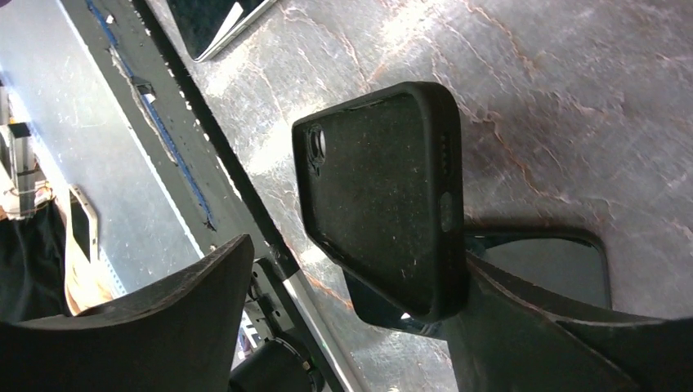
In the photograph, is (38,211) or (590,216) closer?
(590,216)

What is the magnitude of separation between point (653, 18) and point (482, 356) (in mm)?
125

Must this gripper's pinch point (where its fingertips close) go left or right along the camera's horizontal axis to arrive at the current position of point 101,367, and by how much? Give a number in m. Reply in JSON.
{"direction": "left", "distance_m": 0.038}

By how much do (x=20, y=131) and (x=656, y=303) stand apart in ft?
2.942

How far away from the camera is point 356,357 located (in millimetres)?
283

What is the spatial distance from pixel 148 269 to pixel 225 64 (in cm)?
37.9

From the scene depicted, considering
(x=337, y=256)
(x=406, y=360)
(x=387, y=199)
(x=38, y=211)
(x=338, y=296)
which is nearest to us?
(x=387, y=199)

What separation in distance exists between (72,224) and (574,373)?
31.67 inches

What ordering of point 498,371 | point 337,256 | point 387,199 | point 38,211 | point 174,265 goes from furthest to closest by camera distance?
point 38,211, point 174,265, point 337,256, point 387,199, point 498,371

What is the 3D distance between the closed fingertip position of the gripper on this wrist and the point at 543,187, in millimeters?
94

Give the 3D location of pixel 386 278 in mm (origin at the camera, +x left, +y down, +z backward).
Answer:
(-17, 33, -143)

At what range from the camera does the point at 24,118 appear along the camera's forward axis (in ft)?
2.115

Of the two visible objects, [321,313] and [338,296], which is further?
[321,313]

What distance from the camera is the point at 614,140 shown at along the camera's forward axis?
135 mm

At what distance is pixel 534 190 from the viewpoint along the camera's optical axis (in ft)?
0.522

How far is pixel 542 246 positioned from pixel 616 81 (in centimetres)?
7.3

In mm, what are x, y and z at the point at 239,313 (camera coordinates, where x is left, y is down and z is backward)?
(39, 43, -130)

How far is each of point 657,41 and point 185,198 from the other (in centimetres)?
36.7

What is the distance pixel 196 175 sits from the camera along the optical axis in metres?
0.337

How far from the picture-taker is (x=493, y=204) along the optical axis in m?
0.173

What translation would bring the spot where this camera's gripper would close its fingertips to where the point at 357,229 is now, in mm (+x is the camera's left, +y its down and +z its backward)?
(-8, -2, -19)

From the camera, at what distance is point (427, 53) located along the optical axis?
0.548ft

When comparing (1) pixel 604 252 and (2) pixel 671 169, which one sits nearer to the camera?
(2) pixel 671 169

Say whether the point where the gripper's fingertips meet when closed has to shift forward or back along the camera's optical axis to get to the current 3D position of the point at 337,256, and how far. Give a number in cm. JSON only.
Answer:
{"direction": "forward", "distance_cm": 5.0}

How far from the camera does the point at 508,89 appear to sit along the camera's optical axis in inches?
5.96

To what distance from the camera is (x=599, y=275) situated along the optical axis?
0.492 ft

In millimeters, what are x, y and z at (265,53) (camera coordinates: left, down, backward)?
(53, -94, -231)
